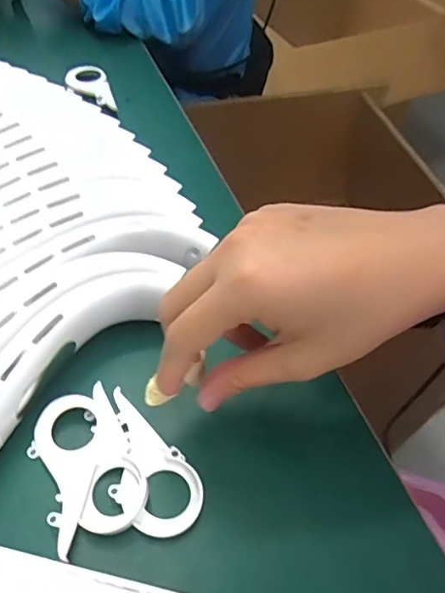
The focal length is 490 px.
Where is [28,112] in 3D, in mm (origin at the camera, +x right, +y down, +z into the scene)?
(-166, -153, 420)

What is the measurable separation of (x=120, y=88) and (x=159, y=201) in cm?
25.7

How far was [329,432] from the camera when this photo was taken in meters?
0.31

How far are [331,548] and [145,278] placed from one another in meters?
0.19

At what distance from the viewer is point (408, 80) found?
1471mm

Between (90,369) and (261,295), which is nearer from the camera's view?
(261,295)

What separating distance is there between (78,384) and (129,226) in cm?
11.4

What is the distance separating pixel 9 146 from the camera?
1.277ft

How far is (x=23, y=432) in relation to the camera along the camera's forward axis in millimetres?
273

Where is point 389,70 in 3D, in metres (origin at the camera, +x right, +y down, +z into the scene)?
(0.409, -0.561, 1.447)

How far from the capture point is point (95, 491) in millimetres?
254

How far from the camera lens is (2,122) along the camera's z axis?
40.9 cm

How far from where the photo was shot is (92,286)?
301 millimetres

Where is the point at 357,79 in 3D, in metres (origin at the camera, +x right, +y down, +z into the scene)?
(0.334, -0.551, 1.458)

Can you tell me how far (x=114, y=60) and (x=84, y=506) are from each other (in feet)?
1.68

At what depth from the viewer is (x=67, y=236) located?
0.32 m

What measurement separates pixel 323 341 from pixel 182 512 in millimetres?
122

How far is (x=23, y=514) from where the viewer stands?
239 mm

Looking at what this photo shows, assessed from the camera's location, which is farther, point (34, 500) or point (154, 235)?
point (154, 235)

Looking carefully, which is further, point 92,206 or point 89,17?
point 89,17

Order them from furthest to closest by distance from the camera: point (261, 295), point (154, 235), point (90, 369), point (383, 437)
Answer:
point (383, 437) → point (154, 235) → point (90, 369) → point (261, 295)

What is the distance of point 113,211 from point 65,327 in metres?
0.10

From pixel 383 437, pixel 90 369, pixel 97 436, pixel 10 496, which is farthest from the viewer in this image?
pixel 383 437
